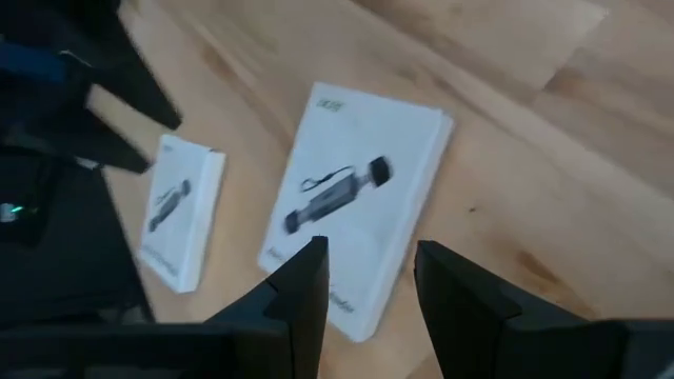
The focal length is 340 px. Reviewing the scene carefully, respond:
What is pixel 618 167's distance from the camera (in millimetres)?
120

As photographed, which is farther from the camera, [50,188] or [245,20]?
[50,188]

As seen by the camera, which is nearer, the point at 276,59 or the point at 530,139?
the point at 530,139

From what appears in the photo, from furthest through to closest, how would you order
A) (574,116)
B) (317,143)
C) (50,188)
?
1. (50,188)
2. (317,143)
3. (574,116)

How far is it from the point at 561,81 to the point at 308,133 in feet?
0.399

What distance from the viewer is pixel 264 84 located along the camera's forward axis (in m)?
0.244

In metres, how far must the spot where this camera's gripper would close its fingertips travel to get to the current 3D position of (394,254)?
0.050

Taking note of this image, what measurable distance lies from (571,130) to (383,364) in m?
0.135

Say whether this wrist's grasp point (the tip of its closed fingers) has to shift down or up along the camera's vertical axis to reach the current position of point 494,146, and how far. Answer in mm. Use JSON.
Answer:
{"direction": "up", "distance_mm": 38}

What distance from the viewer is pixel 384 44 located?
0.184 metres

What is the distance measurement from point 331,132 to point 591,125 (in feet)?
0.373

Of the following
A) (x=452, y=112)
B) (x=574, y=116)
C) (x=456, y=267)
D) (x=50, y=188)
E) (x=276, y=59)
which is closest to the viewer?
(x=456, y=267)

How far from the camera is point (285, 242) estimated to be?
0.196m

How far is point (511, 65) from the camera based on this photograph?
0.144 m

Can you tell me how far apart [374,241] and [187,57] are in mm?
272

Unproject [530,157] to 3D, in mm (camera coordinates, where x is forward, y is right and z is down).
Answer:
(137, 75, -14)

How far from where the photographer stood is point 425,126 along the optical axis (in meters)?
0.148

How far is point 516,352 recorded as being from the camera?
54 millimetres

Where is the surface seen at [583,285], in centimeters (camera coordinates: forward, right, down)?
(12.3, 8.7, 3.4)

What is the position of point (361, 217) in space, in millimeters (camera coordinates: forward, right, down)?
(163, 8, 12)

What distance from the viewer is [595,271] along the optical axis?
0.399 ft

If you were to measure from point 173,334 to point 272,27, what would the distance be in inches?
9.89

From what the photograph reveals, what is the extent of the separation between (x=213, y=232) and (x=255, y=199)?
57 millimetres

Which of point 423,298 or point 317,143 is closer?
point 423,298

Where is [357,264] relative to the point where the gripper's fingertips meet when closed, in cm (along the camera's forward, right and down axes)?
(5.5, -0.4, 1.6)

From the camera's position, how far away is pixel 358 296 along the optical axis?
0.532 ft

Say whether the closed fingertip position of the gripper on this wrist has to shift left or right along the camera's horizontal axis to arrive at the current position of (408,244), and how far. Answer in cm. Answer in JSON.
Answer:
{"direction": "right", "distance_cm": 2.0}
